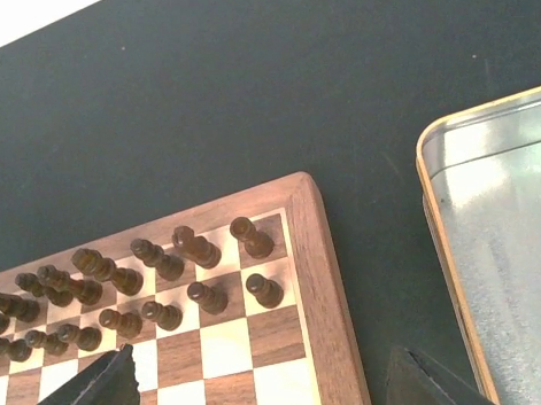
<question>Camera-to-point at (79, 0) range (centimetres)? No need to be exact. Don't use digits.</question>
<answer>Fifty-seven centimetres</answer>
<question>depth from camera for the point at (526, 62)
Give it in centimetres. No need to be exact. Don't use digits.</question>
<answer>Twenty-nine centimetres</answer>
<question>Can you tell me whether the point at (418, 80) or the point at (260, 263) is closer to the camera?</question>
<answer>The point at (260, 263)</answer>
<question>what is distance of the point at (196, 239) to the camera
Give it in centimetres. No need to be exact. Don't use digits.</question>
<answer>Twenty-six centimetres</answer>
